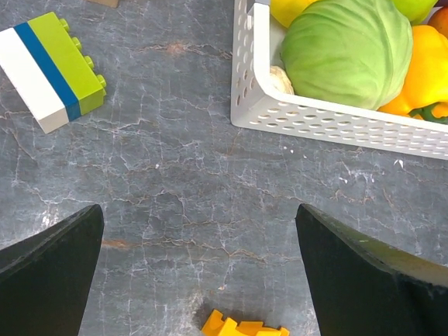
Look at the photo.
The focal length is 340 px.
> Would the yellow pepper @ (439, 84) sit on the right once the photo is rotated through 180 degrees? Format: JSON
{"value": "no"}
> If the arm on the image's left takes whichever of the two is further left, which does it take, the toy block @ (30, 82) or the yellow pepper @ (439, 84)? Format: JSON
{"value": "the toy block"}
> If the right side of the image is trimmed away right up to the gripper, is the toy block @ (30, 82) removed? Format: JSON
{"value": "no"}
